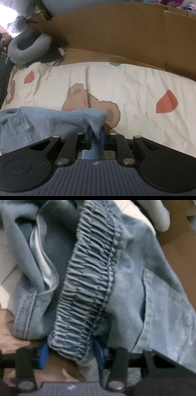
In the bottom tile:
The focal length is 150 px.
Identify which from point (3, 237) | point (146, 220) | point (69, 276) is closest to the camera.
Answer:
point (69, 276)

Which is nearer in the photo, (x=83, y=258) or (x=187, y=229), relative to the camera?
(x=83, y=258)

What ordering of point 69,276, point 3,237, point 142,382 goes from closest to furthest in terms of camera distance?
point 142,382 < point 69,276 < point 3,237

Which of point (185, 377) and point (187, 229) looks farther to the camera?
point (187, 229)

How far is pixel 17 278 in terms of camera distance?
167 millimetres

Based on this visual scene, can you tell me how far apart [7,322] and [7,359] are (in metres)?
0.084

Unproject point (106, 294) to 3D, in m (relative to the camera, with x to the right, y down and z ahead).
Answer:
(0.007, -0.003, 0.126)

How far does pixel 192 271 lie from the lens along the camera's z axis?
0.511m

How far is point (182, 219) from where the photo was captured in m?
0.471

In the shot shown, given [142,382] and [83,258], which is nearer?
[142,382]

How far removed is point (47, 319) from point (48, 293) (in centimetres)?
2.7

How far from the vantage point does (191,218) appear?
0.462 m

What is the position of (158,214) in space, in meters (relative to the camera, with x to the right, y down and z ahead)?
(0.203, -0.265, 0.417)

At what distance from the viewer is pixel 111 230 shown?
12.6 cm

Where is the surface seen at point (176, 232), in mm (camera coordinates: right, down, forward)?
(313, -251, 504)

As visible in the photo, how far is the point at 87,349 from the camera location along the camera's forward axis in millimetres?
131

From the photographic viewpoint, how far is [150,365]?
77 millimetres

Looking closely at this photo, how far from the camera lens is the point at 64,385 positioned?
0.196 feet

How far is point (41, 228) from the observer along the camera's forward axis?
132 mm

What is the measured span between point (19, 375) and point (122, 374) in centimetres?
5.1

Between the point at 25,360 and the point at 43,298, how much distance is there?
71 millimetres

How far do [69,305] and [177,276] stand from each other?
559 millimetres

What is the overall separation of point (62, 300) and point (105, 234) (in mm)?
67
